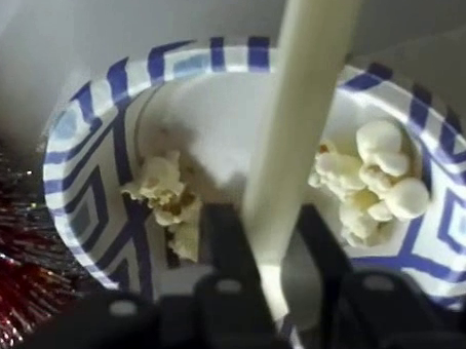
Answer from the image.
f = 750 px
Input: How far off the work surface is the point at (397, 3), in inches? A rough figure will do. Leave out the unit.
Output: 0
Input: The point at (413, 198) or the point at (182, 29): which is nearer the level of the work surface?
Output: point at (182, 29)
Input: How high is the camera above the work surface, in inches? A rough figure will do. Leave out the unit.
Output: 8
